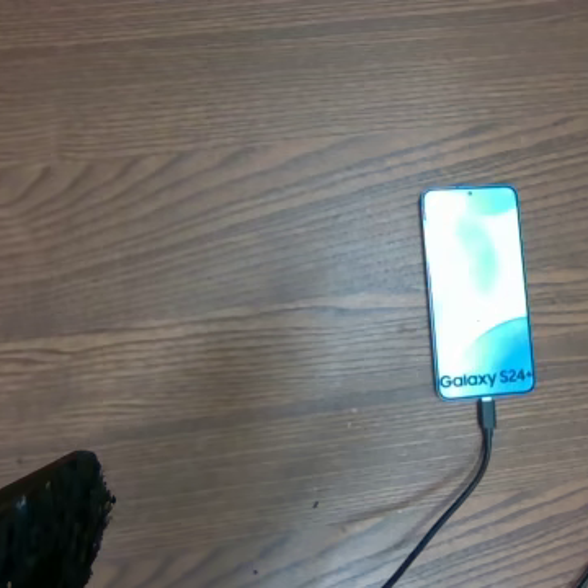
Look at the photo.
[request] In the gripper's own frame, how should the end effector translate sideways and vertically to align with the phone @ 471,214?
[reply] 8.0 centimeters right and 5.0 centimeters down
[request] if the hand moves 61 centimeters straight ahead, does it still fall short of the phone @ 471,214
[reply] no
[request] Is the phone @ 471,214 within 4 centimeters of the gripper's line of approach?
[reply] no
